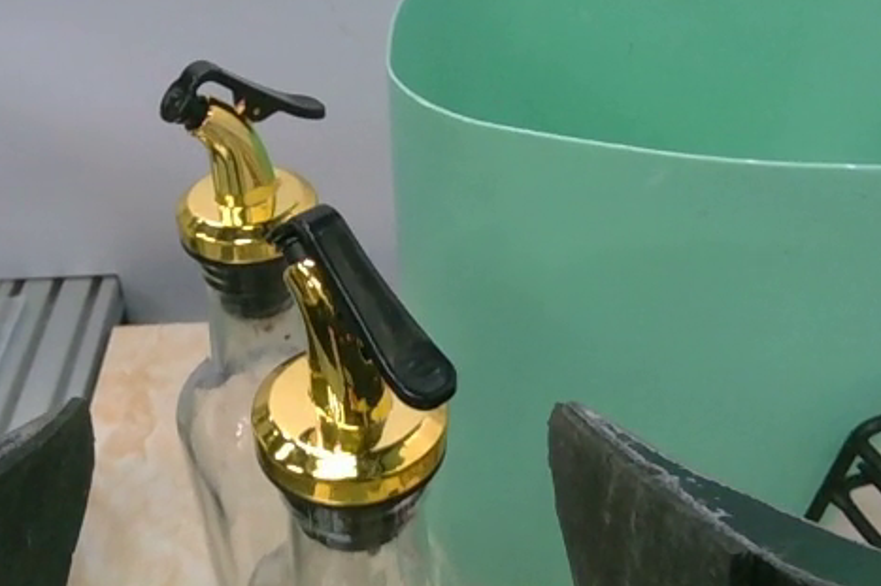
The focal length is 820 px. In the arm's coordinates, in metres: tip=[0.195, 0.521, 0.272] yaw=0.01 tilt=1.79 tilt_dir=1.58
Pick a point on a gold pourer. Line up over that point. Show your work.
Gold pourer: at (349, 402)
Going straight down, the gripper lands at: (320, 424)
Offset right in the picture ~ 0.006 m
Offset up in the picture ~ -0.008 m, ignoring height (the point only appears above the landing spot because of the viewpoint)
Picture right, in the arm's axes = (cos(yaw), sin(yaw)) = (cos(0.01), sin(0.01)) = (1.000, 0.010)
Picture up, in the arm's axes = (-sin(yaw), cos(yaw)) = (-0.010, 1.000)
Move = offset right * picture right + offset up * picture up = 0.006 * (1.000, 0.010) + (-0.008) * (-0.010, 1.000) = (0.006, -0.008) m
Target = tip + move = (0.195, 0.521) + (0.006, -0.008) = (0.201, 0.513) m
Length of the move = sqrt(0.006**2 + (-0.008)**2) = 0.010 m
Lined up already (within 0.02 m)? 0.010 < 0.02, so yes
